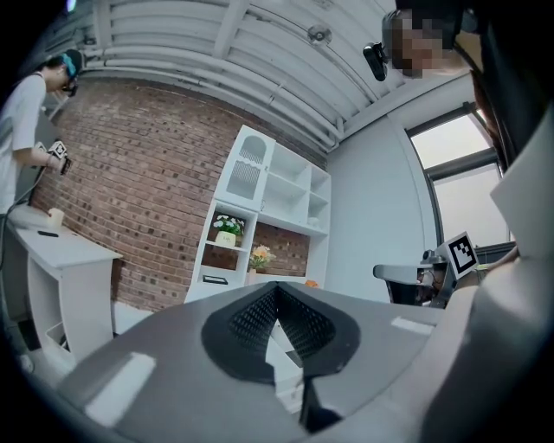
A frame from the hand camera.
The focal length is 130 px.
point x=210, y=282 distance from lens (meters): 0.687
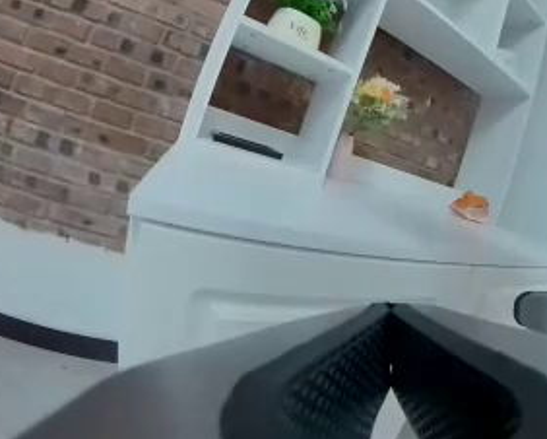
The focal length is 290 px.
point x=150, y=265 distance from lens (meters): 0.245
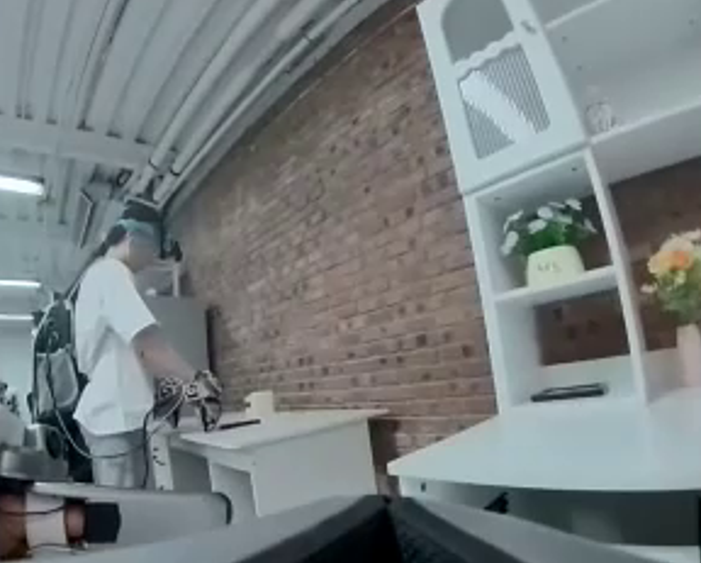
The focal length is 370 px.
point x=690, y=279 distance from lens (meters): 0.490
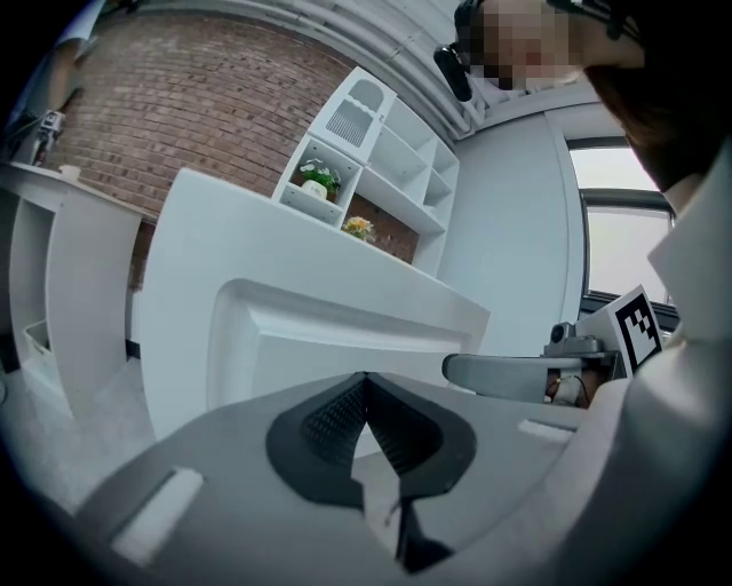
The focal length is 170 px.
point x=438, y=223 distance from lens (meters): 1.035
